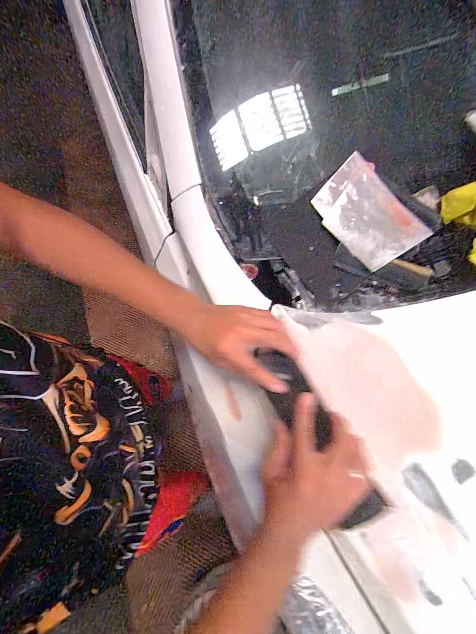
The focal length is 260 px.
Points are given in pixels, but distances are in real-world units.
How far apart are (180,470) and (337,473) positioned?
1.065 feet

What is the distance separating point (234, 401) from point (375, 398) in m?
0.22

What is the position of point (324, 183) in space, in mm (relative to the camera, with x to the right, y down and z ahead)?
(139, -213, 416)

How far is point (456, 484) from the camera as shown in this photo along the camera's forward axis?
1.077 ft

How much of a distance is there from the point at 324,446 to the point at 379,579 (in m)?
0.19

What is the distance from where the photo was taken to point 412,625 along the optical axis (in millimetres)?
319

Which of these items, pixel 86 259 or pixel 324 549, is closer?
pixel 86 259

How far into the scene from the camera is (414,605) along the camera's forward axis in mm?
313

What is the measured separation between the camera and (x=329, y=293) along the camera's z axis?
0.41 metres

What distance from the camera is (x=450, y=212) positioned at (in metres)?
0.40

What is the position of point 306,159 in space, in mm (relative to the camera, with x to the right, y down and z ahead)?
(111, -255, 422)

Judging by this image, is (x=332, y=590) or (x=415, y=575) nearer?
(x=415, y=575)

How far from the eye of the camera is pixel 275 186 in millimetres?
421

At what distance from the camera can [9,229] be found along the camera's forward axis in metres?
0.27

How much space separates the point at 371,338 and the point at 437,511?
223 millimetres

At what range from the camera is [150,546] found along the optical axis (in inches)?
15.84

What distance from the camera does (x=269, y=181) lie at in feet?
1.38

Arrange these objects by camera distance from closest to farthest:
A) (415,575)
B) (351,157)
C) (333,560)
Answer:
(415,575)
(333,560)
(351,157)

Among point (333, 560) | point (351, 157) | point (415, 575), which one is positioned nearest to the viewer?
point (415, 575)

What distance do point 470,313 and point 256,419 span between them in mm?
362

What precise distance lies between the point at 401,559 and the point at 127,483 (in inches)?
14.19

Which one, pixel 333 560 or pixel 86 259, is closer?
pixel 86 259

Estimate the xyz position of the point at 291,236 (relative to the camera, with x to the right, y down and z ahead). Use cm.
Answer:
(8.8, -13.3, 42.8)
